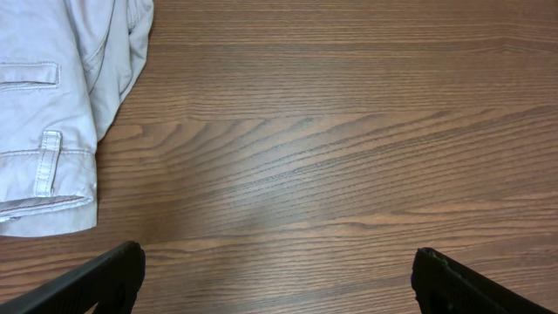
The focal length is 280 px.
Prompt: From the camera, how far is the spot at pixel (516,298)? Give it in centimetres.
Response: 6.1

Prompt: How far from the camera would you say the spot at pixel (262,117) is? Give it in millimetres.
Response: 322

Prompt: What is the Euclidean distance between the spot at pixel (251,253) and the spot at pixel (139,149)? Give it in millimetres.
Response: 159

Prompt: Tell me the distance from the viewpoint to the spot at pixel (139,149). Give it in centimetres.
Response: 29.3

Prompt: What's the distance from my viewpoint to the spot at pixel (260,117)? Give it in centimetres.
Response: 32.1

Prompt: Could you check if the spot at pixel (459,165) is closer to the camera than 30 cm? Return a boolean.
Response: False

